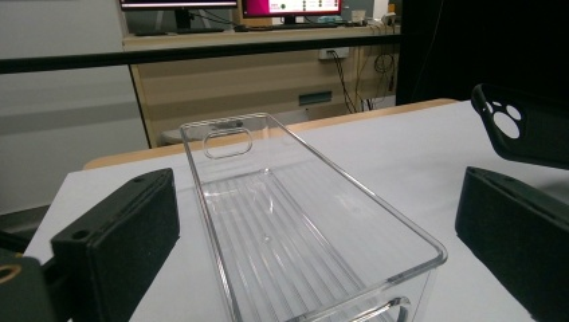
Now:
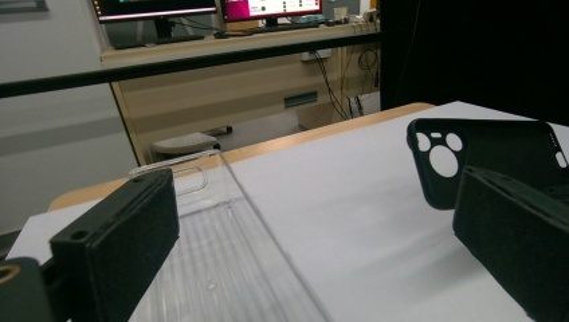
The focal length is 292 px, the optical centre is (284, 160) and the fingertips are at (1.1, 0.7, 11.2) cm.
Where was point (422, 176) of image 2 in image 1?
[491, 134]
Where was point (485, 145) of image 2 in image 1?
[542, 119]
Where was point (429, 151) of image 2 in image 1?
[492, 116]
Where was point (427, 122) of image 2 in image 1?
[490, 90]
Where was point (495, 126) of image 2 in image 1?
[549, 104]
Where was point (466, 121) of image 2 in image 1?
[524, 96]
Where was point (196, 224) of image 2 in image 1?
[240, 188]
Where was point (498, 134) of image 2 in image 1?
[552, 112]
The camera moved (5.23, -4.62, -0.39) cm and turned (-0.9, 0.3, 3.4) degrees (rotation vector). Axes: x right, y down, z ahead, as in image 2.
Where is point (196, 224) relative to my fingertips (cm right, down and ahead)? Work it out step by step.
In image 1: (240, 188)
Lens distortion: small
Without the rotation = (240, 188) rotated by (0.9, -0.3, -3.4) degrees = (240, 186)
Disparity in x = 240 - 196 = 44 px
Pixels from centre = 240 - 284 = -44 px
Depth = (focal length * move right - pixels from centre * move ahead) / disparity = (292 * 5.23 - (-44) * (-0.39)) / 44 = (1527.16 - 17.16) / 44 = 1510 / 44 = 34.3 cm
Right of the camera = (x - centre x) * depth / focal length = (196 - 284) * 34.3 / 292 = -10.3 cm
Down from the camera = (y - centre y) * depth / focal length = (224 - 160) * 34.3 / 292 = 7.5 cm
Offset = (right, down, depth) - fingertips = (-10.3, 7.5, 34.3) - (1.1, 0.7, 11.2) = (-11.4, 6.8, 23.1) cm
If I closed now, would that point be between the fingertips? no
